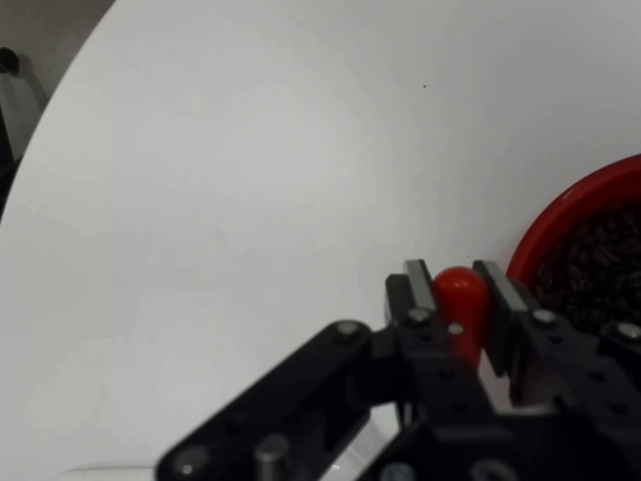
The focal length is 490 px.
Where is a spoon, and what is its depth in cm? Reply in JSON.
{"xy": [461, 293], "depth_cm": 15.1}
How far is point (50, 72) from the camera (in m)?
1.301
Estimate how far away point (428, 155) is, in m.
0.298
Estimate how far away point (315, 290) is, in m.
0.326
